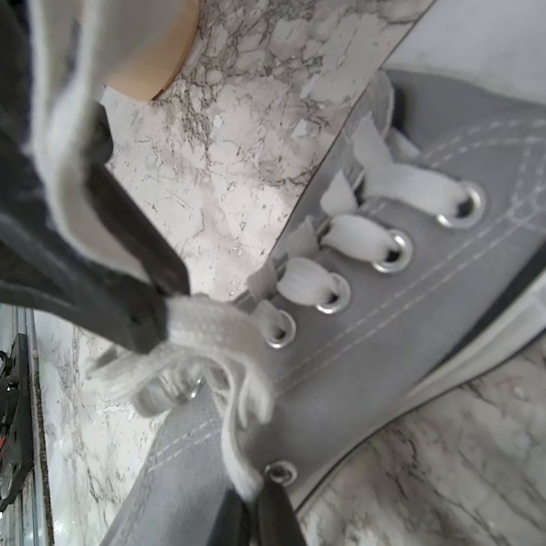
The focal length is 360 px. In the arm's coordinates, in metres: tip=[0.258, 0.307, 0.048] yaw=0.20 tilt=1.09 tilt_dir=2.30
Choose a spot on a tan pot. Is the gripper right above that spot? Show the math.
Tan pot: at (147, 74)
Spot straight below the gripper: (336, 501)
Error right in the picture ≈ -0.142 m
Error up in the picture ≈ 0.311 m
Picture right, in the arm's axes = (cos(yaw), sin(yaw)) = (cos(0.20), sin(0.20)) = (0.980, 0.199)
Picture up, in the arm's axes = (-sin(yaw), cos(yaw)) = (-0.199, 0.980)
Move = error right · picture right + error up · picture up = -0.142 · (0.980, 0.199) + 0.311 · (-0.199, 0.980) = (-0.201, 0.277) m
Goal = tip + move = (0.258, 0.307) + (-0.201, 0.277) = (0.057, 0.584) m
Distance to move = √((-0.201)² + 0.277²) = 0.342 m
Lined up (within 0.02 m)? 0.342 ≥ 0.02, so no
